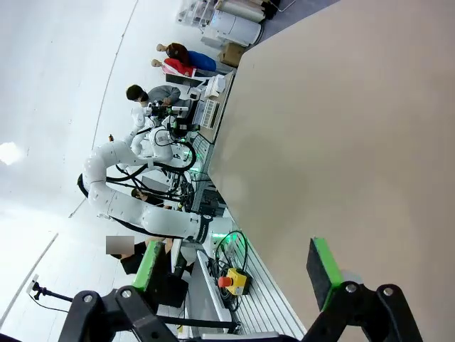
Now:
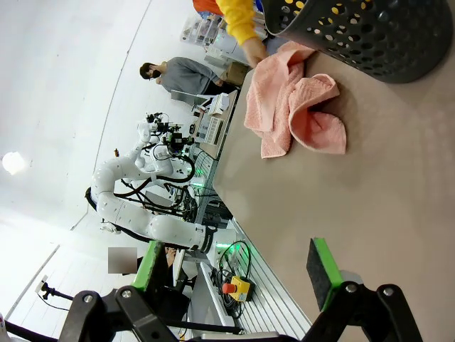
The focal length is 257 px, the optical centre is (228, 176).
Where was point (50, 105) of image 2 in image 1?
[45, 92]
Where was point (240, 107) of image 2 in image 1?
[236, 90]
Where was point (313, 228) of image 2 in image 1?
[313, 229]
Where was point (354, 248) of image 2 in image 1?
[358, 257]
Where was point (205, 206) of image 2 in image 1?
[202, 191]
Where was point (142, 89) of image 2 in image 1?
[138, 72]
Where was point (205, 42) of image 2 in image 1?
[202, 23]
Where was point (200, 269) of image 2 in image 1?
[197, 258]
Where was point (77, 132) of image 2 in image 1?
[73, 118]
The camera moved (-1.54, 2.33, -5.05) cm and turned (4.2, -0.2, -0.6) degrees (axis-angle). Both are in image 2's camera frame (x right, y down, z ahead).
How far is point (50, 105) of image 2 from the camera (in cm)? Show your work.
In image 1: (45, 92)
Lens distortion: too large to triangulate
Depth by eye ≈ 382.0 cm
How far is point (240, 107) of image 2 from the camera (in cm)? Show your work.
In image 1: (236, 90)
Lens distortion: small
With the camera's turn undone = (236, 90) rotated by (-4.2, 0.2, 0.6) degrees = (238, 111)
Parallax in y = 111 − 107 = 4 px, too small to triangulate
Depth by eye ≈ 114.6 cm
